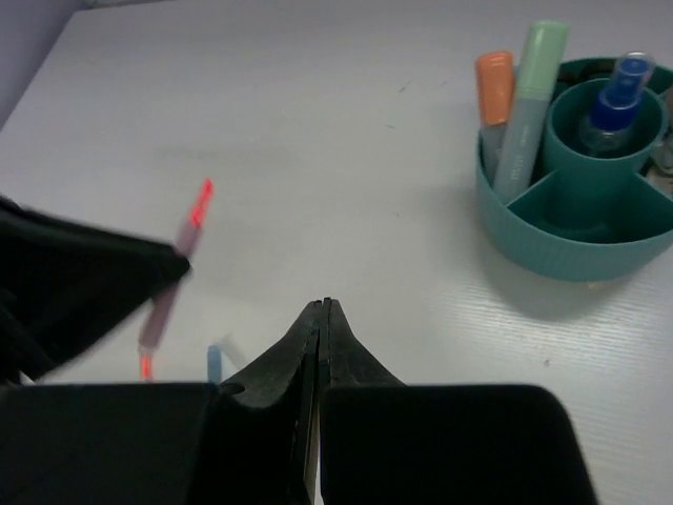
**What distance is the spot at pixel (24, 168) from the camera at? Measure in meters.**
0.591

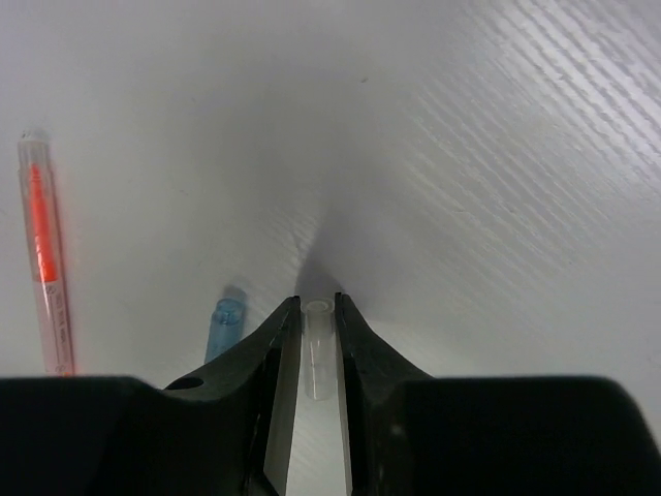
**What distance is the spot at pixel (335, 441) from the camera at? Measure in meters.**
0.175

